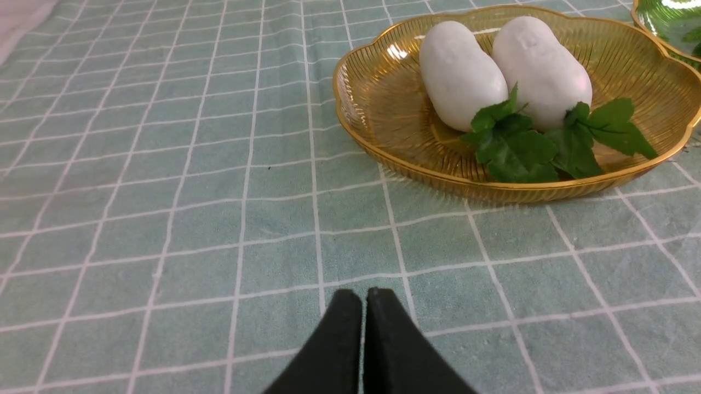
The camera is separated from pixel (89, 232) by 32 cm.
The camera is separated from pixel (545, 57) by 33 cm.
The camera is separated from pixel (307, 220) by 32 cm.
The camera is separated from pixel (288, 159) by 37 cm.
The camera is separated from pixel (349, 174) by 35 cm.
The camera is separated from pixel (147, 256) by 30 cm.
